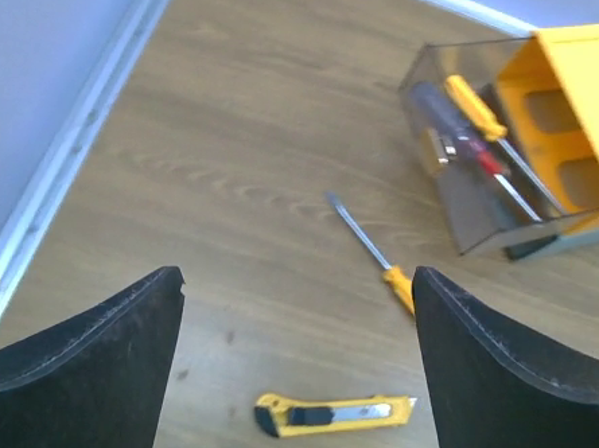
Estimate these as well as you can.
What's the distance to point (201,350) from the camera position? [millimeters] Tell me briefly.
Approximately 429 mm.
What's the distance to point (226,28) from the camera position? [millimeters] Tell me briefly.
Approximately 549 mm.
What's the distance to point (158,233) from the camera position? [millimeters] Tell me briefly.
Approximately 457 mm.
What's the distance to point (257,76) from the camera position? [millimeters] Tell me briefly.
Approximately 534 mm.
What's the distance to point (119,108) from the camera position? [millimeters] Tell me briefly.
Approximately 494 mm.
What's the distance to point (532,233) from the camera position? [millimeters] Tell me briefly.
Approximately 396 mm.
